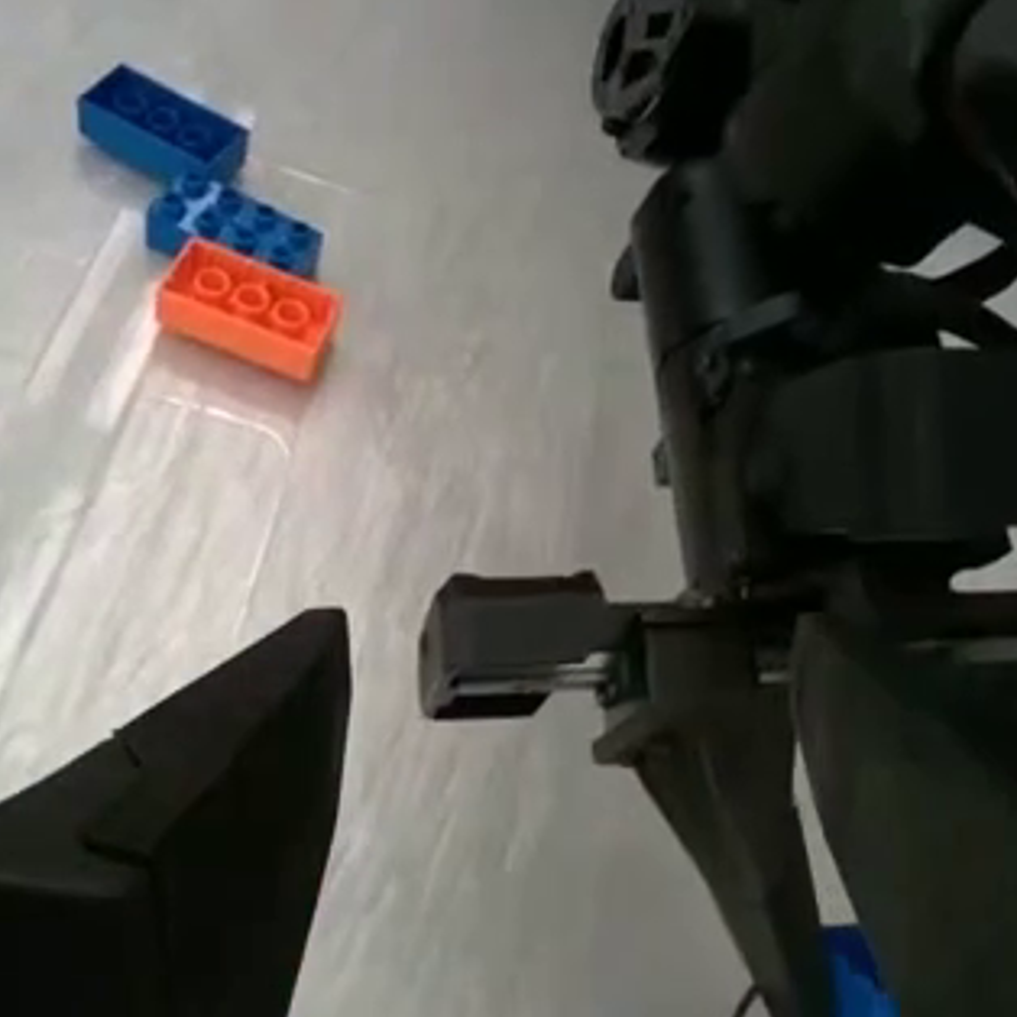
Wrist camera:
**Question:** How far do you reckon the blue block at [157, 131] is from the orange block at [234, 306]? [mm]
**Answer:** 99

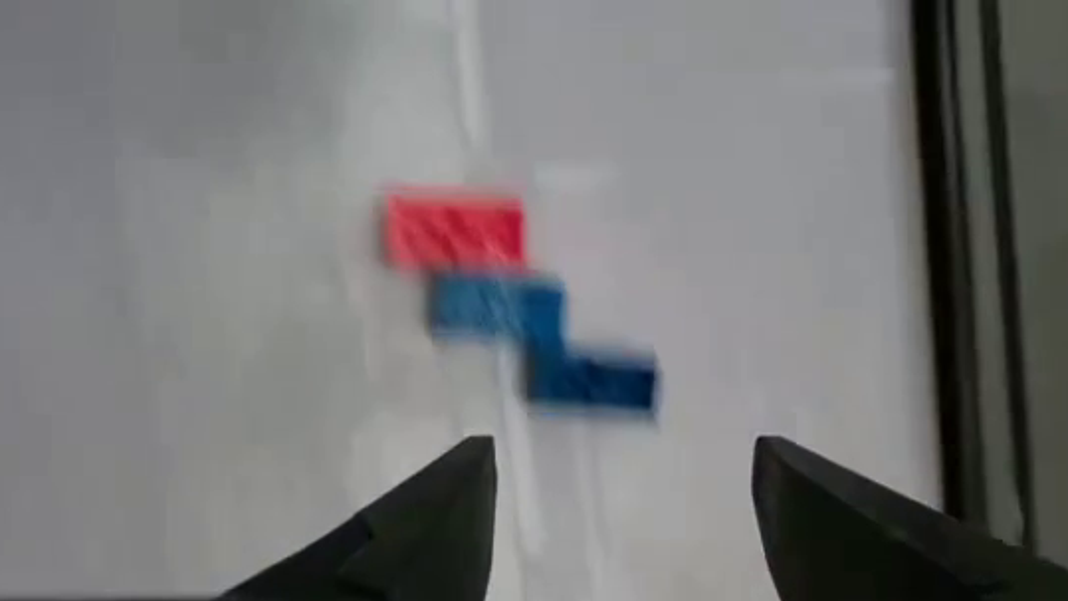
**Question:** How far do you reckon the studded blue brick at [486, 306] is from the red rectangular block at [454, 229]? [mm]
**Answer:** 38

